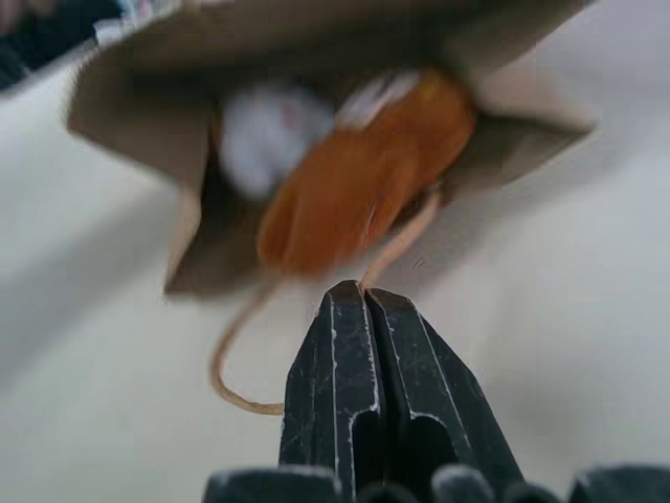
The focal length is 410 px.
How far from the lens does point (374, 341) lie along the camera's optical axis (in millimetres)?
70

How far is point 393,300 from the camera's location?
79 millimetres

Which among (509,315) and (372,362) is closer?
(372,362)

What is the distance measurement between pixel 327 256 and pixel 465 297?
6.2 centimetres

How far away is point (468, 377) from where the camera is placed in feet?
0.21

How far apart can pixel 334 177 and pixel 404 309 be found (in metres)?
0.07

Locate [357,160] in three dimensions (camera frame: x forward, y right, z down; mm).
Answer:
(138, 9, -31)

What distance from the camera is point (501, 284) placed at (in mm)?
166

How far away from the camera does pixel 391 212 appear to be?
0.15 metres

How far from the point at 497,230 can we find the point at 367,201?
0.234ft

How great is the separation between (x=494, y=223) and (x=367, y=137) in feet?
0.25

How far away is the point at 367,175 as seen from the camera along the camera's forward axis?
0.14m

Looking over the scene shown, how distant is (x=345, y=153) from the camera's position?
0.14 m

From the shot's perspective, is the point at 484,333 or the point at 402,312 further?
the point at 484,333

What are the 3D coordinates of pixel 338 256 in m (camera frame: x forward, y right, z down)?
(0.148, 0.003, 0.001)

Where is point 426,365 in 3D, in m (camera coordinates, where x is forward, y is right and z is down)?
(0.065, 0.015, 0.018)

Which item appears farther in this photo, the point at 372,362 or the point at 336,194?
the point at 336,194

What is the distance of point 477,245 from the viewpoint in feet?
0.58

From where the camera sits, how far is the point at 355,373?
0.06 m

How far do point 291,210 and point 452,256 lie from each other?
7.8 centimetres

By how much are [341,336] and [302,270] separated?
80mm
